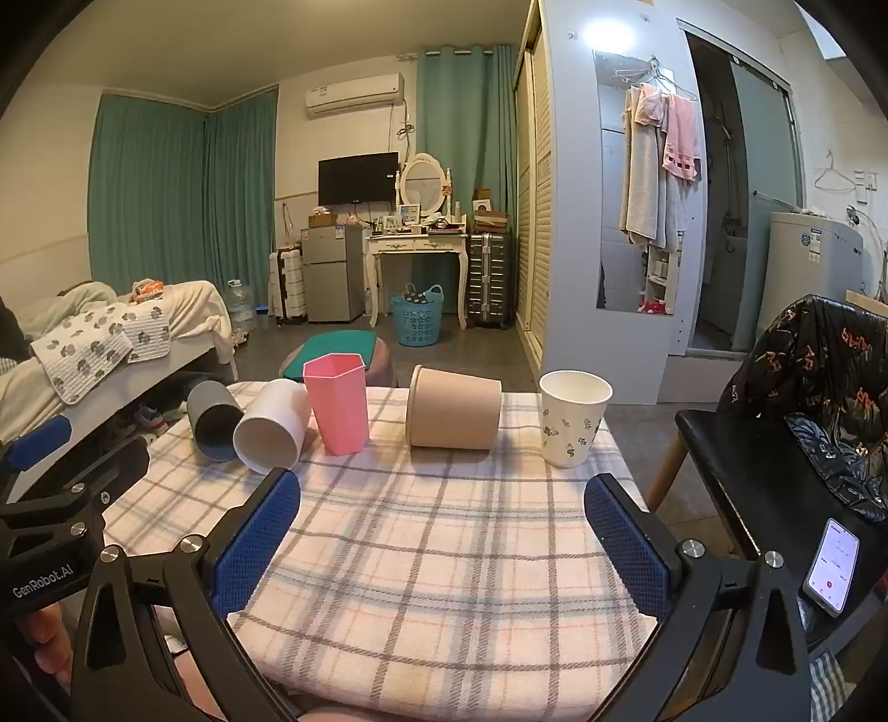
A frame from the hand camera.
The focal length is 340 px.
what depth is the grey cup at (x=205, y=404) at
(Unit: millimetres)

About 311 mm

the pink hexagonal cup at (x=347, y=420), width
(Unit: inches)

About 2.2 in

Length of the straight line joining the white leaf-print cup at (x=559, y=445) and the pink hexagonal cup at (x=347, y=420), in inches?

About 8.3 in

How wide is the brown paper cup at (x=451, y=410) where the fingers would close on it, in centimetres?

About 8.7 cm

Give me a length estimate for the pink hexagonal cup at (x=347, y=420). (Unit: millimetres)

About 111 mm

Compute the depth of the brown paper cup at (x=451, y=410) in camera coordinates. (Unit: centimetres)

About 32.2 cm

